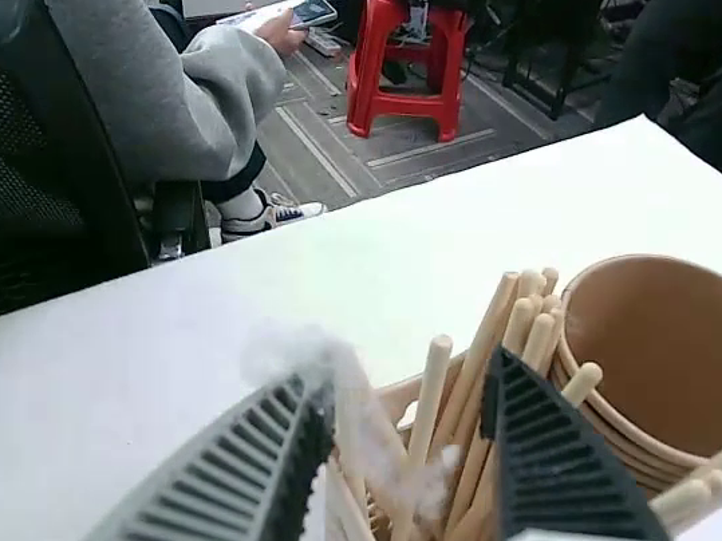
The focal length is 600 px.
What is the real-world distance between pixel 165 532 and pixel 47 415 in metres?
0.315

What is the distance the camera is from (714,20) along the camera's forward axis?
4.293ft

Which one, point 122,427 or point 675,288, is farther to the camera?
point 122,427

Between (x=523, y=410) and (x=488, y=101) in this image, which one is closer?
(x=523, y=410)

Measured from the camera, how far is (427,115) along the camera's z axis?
6.102 feet

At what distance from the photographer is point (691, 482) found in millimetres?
143

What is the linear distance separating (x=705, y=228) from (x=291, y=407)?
51.9 cm

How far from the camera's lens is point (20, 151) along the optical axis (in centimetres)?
39.5

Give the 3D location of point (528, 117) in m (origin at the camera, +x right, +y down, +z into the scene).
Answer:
(0.572, -0.524, 2.047)

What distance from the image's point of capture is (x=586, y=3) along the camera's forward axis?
75.74 inches

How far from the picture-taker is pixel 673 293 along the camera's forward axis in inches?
8.26

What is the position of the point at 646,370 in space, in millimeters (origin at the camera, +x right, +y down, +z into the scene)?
(106, 37, 225)

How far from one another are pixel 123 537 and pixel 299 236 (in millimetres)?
398

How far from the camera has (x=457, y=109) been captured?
186.8 cm

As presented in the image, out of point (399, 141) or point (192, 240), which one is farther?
point (399, 141)

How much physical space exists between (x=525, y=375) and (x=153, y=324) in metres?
0.328

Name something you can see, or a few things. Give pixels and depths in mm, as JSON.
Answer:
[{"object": "chopsticks", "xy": [502, 331], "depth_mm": 186}, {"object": "cups", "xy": [690, 359], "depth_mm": 213}]

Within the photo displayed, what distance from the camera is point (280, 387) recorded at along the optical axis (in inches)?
4.77
